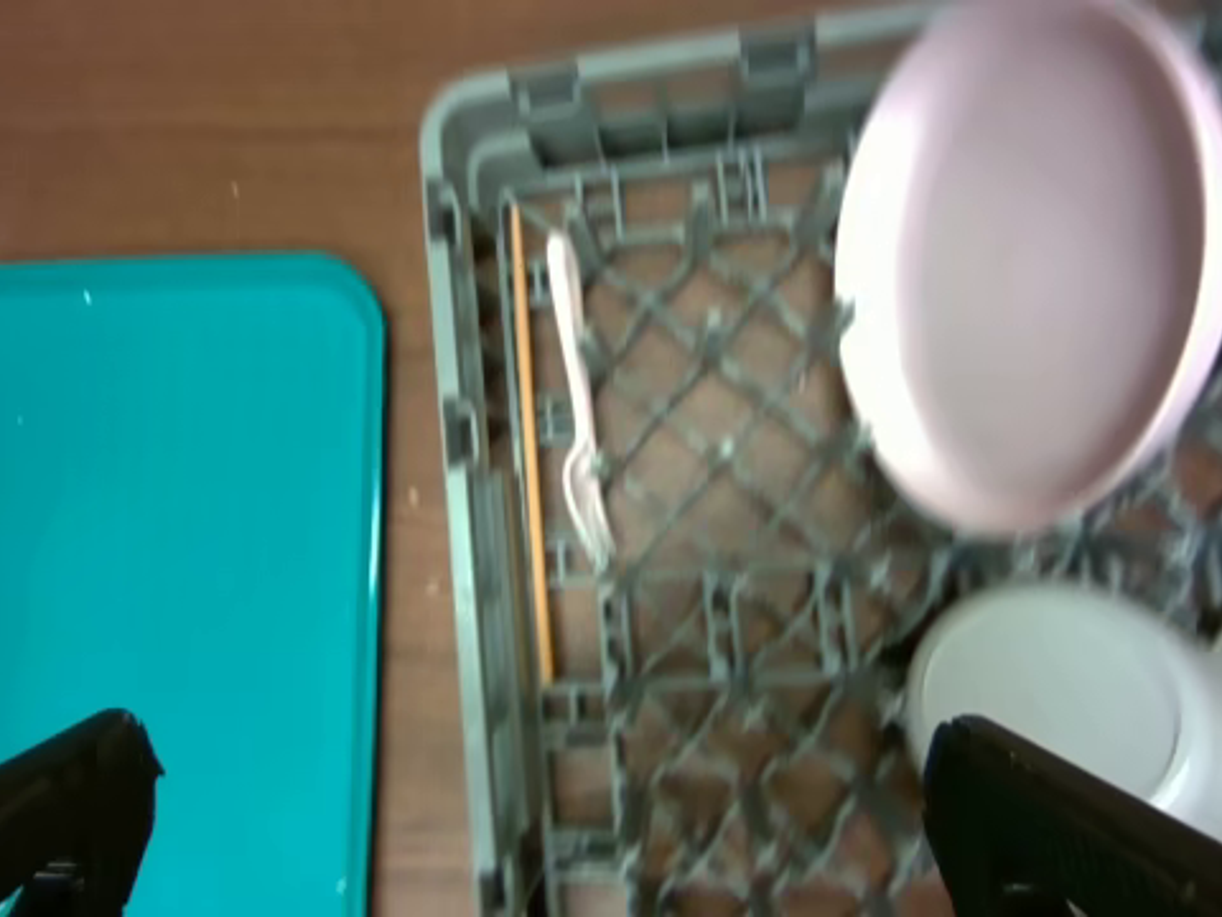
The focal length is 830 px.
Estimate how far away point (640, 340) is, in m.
0.424
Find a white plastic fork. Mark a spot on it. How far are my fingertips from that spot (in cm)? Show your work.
Where the fingertips would meet: pixel (535, 758), depth ≈ 9.5 cm
White plastic fork: pixel (581, 487), depth ≈ 41.7 cm
Forward = object depth − fingertip depth = 41.7 − 9.5 = 32.2 cm
Right of the fingertips ≈ 2.2 cm
Down from the fingertips ≈ -1.8 cm
Total distance = √(forward² + right² + down²) = √(32.2² + 2.2² + (-1.8)²) = 32.3 cm
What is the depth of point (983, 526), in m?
0.289
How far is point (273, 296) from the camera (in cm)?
46.3
